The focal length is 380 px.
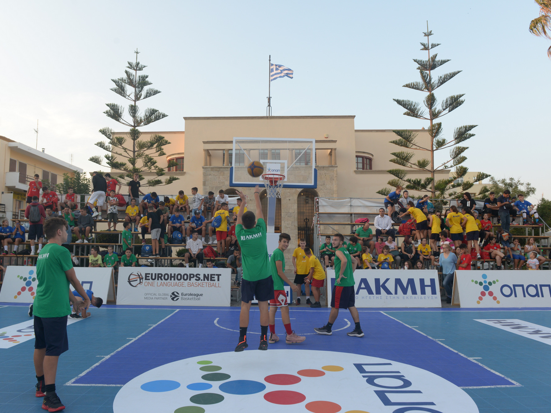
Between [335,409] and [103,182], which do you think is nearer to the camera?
[335,409]

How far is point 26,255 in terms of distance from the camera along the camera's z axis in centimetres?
1253

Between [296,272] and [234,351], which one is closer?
[234,351]

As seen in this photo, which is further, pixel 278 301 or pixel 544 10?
pixel 544 10

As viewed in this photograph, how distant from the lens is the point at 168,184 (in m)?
26.4

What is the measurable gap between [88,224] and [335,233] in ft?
36.4

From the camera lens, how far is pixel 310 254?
11148 mm

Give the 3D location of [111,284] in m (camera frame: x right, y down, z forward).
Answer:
(-4.88, 2.32, 11.18)

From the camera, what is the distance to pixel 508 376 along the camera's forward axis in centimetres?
502

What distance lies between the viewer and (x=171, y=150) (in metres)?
31.3

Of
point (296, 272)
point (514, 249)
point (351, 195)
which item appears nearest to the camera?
point (296, 272)

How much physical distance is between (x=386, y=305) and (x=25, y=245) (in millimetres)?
13009

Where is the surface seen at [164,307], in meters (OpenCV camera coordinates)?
(-3.14, 2.87, 10.64)

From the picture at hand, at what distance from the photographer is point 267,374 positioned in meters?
4.82

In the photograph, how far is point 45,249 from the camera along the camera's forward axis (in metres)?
3.96

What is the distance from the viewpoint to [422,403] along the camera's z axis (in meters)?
3.96

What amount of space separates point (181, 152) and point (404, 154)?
1761cm

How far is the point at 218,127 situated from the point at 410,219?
61.8 ft

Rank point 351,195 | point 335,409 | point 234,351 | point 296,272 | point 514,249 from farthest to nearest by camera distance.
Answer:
point 351,195 > point 514,249 > point 296,272 > point 234,351 > point 335,409

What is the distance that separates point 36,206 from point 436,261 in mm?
13938

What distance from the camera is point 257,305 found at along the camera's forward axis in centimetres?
1128

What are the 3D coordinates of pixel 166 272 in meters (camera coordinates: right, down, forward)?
(-3.27, 1.98, 11.26)

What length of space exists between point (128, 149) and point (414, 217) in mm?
20984
